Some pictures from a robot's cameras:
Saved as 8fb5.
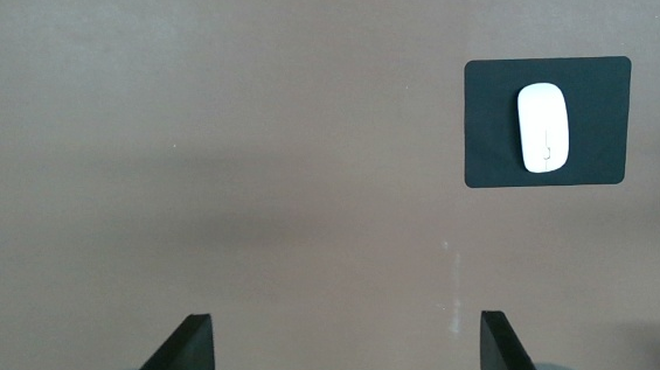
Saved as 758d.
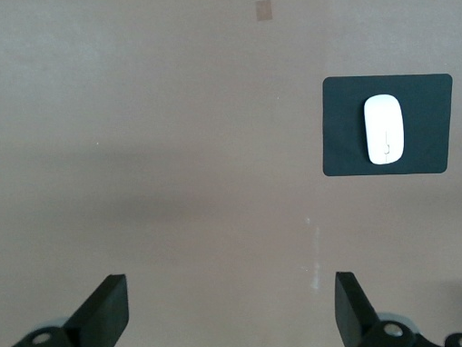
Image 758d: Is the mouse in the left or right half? right
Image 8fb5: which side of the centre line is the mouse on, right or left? right
